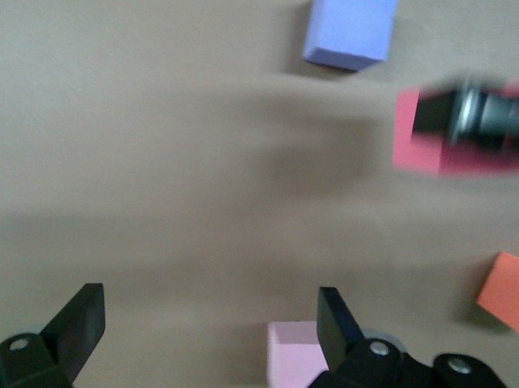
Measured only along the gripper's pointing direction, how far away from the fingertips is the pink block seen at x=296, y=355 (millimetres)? approx. 159 millimeters
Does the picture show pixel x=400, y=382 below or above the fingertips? below
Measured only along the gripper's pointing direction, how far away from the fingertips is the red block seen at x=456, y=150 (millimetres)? approx. 37 millimeters
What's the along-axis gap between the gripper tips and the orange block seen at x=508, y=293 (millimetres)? approx. 186 millimeters
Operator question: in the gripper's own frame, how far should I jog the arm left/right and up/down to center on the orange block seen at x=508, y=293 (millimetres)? right by 281 millimeters; down by 79 millimeters
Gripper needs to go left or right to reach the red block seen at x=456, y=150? right
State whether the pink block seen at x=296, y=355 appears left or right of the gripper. right
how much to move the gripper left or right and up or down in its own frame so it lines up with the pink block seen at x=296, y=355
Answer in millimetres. right by 67 millimeters; down by 126 millimeters
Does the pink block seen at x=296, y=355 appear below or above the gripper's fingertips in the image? below
